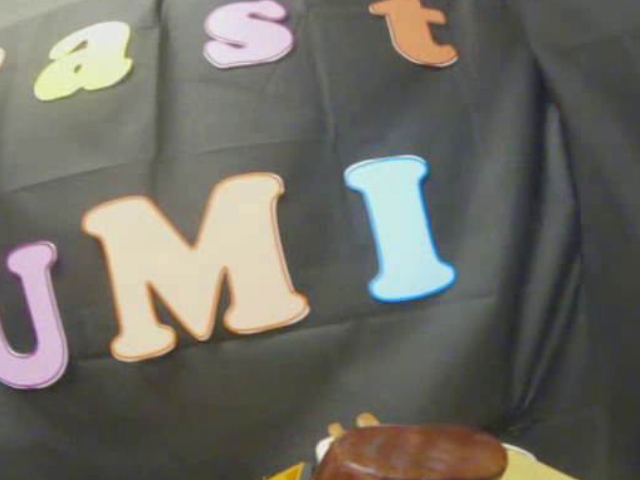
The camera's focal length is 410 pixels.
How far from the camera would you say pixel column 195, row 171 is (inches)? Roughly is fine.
About 28 in.

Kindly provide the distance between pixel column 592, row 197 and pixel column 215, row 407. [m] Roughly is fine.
Somewhere around 0.96 m.

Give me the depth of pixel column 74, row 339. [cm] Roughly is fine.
Maybe 61 cm.

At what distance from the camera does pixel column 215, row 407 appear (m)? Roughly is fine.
Depth: 0.64 m.

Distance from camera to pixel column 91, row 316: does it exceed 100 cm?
no

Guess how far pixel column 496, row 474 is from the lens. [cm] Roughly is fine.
5 cm or so.

